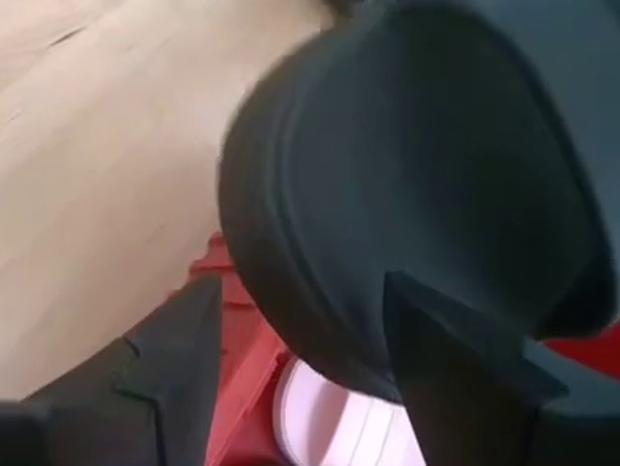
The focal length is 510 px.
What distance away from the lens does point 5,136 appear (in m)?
0.35

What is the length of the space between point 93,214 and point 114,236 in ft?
0.08

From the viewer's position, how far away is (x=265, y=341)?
9.86 inches

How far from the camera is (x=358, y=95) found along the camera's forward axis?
0.12 m

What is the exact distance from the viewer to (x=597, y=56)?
11.2 centimetres

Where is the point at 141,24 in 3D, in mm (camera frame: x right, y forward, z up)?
(-144, 416, 178)

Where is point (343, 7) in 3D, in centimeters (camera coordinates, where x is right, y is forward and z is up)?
(3.6, 56.6, 25.0)

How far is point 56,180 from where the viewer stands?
369 millimetres

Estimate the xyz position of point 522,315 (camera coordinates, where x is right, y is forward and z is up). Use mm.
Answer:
(52, 135, -20)

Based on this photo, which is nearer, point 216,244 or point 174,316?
point 174,316

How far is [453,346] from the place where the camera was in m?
0.08

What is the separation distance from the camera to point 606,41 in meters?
0.11

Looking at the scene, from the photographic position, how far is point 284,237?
10.7 centimetres

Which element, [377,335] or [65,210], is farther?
[65,210]

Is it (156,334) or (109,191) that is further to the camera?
(109,191)

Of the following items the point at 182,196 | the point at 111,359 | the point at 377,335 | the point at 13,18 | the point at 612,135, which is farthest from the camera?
the point at 182,196

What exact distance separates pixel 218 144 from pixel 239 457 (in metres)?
0.28

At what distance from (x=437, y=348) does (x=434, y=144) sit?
0.06 meters

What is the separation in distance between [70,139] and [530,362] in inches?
15.08

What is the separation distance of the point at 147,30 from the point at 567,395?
43.8cm

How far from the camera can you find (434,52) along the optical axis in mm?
116

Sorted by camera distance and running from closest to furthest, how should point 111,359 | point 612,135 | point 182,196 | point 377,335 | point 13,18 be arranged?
1. point 111,359
2. point 377,335
3. point 612,135
4. point 13,18
5. point 182,196

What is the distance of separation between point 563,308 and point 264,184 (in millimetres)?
81
